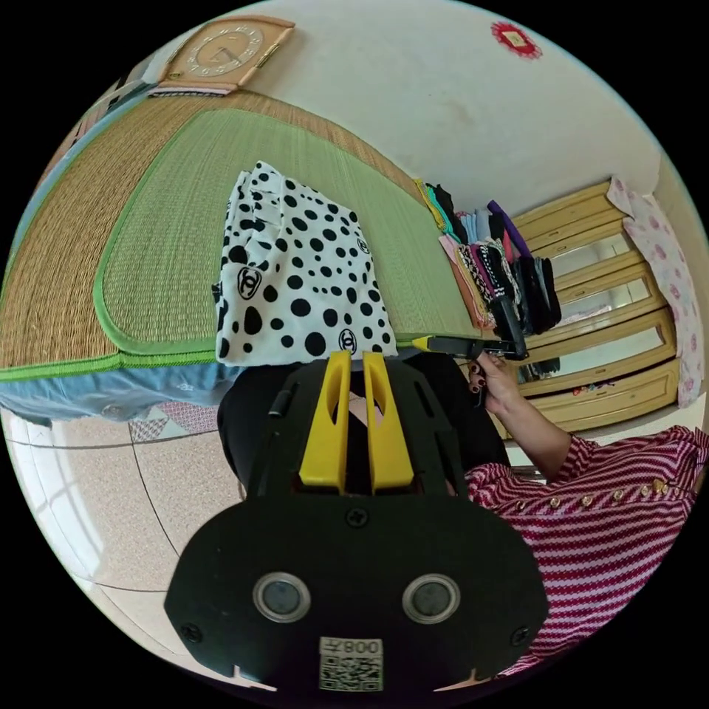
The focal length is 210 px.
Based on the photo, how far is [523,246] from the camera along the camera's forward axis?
47.86 inches

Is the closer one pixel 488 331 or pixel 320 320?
pixel 320 320

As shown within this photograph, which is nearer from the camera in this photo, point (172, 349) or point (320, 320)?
point (172, 349)

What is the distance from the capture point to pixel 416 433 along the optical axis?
76 millimetres

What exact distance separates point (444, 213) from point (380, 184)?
0.600 m

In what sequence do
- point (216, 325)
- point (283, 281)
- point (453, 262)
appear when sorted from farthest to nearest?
point (453, 262)
point (283, 281)
point (216, 325)

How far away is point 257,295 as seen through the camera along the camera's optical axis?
266 mm

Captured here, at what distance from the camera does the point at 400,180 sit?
3.138 feet

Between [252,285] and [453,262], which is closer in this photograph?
[252,285]

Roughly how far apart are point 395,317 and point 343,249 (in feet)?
0.701

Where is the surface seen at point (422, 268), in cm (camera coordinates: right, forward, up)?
(25.2, 74.7, 36.0)

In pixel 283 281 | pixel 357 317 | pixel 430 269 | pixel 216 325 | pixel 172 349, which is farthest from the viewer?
pixel 430 269

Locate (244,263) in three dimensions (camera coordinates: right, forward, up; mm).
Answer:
(-168, 258, 142)

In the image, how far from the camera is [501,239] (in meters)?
1.272

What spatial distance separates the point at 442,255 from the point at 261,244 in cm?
101.5

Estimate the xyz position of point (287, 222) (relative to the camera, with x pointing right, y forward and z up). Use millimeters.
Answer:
(-132, 326, 258)

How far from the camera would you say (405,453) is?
0.069m

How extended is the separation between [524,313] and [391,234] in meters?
1.206

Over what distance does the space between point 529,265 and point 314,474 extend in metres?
1.762

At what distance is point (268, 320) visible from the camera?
0.278 meters

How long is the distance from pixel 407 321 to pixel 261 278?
40.0 cm

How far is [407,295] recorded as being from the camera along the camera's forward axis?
1.981 ft

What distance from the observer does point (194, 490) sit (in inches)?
23.83
